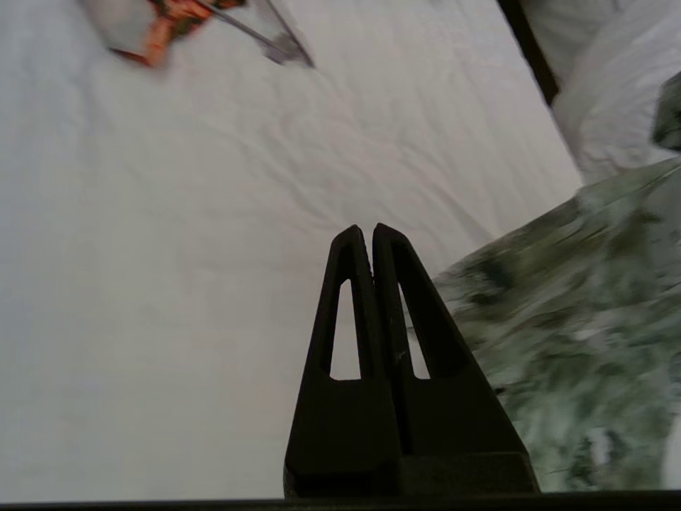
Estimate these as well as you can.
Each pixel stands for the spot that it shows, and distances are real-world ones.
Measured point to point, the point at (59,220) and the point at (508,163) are 62.5 cm apart.
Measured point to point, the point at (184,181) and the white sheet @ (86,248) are 13.3 cm apart.
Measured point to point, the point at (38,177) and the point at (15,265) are 9.8 cm apart.
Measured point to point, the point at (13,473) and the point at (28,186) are 27.6 cm apart.
